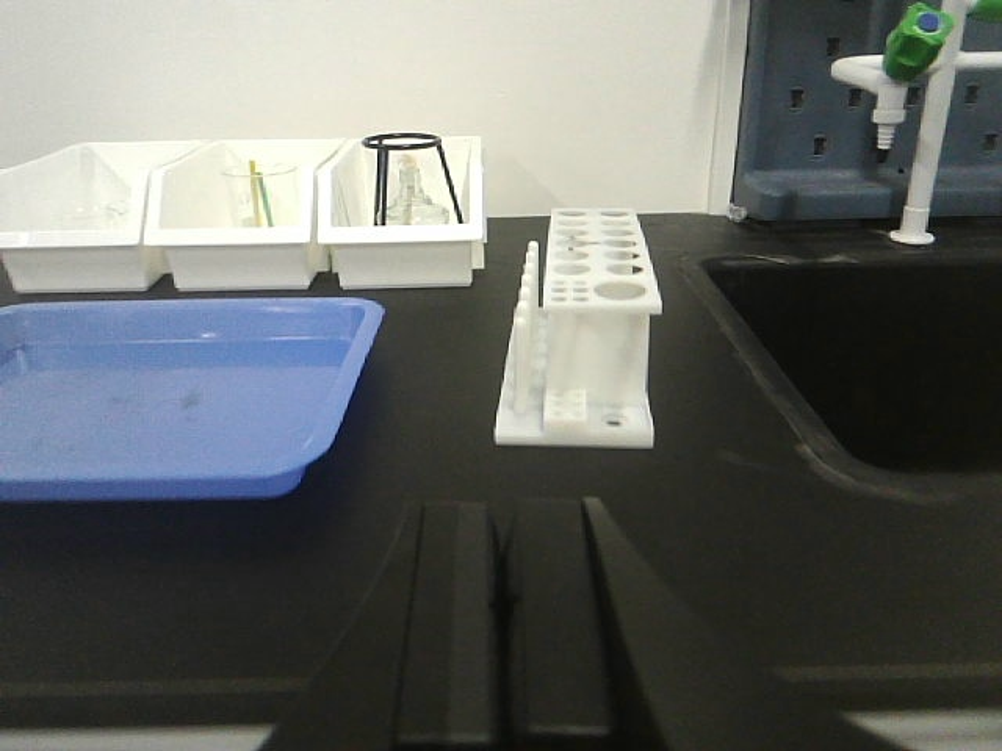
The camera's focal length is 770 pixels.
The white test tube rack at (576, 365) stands 0.097m high.
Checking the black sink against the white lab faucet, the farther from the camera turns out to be the black sink.
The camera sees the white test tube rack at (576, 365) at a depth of 0.492m.
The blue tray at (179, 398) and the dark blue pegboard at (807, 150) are 0.769m apart.
